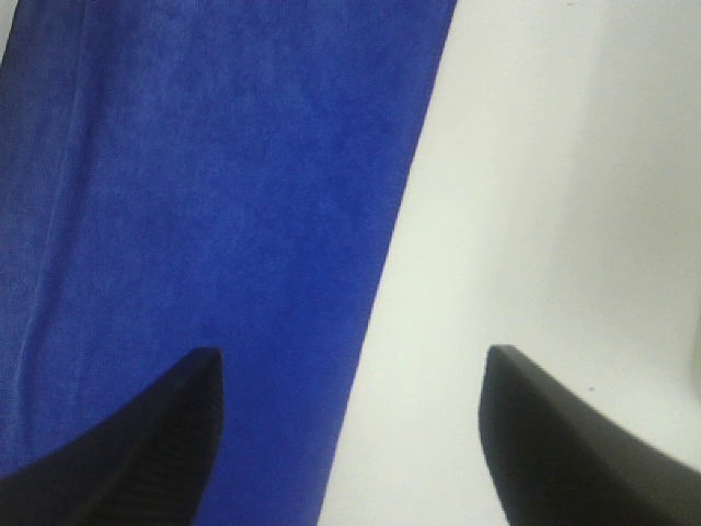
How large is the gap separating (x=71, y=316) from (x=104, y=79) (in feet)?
0.558

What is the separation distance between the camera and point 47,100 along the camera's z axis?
0.390 metres

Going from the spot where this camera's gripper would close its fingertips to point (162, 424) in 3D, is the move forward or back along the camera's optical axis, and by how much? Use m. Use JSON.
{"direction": "back", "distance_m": 0.035}

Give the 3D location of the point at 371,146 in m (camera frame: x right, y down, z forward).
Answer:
(0.013, -0.062, 0.347)

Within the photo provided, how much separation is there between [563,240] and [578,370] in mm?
77

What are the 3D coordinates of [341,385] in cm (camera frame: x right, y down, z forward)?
(-0.6, 9.2, 35.8)

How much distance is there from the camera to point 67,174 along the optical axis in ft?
1.287

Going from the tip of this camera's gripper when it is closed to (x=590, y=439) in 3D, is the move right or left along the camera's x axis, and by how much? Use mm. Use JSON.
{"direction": "right", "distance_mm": 35}

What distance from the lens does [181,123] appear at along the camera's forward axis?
1.231ft

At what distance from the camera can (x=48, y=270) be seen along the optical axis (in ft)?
1.315

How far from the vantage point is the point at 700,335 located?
0.307m

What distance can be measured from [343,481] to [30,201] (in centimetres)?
29.6

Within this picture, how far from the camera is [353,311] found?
0.356 m

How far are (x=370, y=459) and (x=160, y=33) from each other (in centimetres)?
31.3

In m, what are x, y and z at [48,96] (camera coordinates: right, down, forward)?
(-0.212, -0.104, 0.390)

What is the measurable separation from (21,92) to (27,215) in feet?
0.286

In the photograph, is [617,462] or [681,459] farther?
[681,459]

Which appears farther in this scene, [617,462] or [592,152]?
[592,152]

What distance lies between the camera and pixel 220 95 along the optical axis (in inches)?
14.43

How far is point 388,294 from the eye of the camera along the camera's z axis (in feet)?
1.151

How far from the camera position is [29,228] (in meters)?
0.403

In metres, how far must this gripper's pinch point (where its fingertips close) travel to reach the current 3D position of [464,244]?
0.236

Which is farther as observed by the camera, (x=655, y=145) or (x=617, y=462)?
(x=655, y=145)

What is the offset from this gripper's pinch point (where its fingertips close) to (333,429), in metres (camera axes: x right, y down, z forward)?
(-0.011, 0.089, 0.238)
